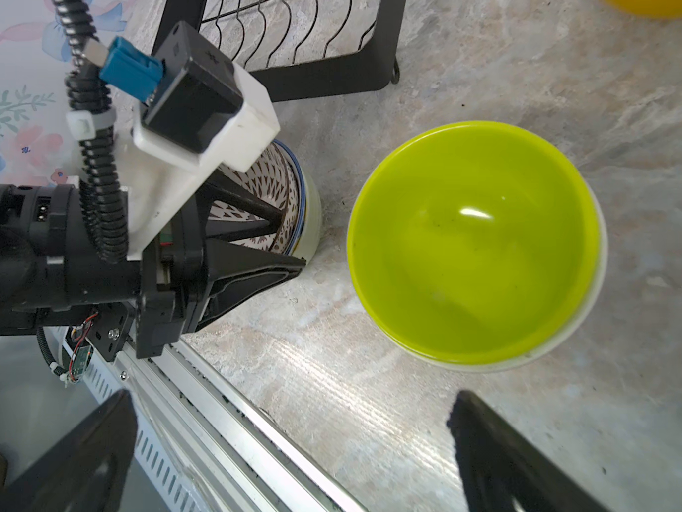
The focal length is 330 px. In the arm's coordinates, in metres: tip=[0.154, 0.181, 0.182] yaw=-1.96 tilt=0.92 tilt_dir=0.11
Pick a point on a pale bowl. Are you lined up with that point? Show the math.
Pale bowl: pixel (601, 252)
Going straight down, the gripper lands at: (430, 363)
Offset right in the image: about 0.089 m
Offset up in the image: about 0.049 m
Image right, in the arm's axes = (cos(yaw), sin(yaw)) = (cos(-1.96), sin(-1.96)) = (-0.379, -0.925)
Image up, in the arm's axes = (-sin(yaw), cos(yaw)) = (0.925, -0.379)
Move = offset right * image right + offset up * image up = 0.089 * (-0.379, -0.925) + 0.049 * (0.925, -0.379) = (0.012, -0.101) m
Target = tip + move = (0.154, 0.181) + (0.012, -0.101) = (0.166, 0.080) m
Distance to move = sqrt(0.012^2 + (-0.101)^2) = 0.102 m
Lined up (within 0.02 m)? 0.102 >= 0.02, so no
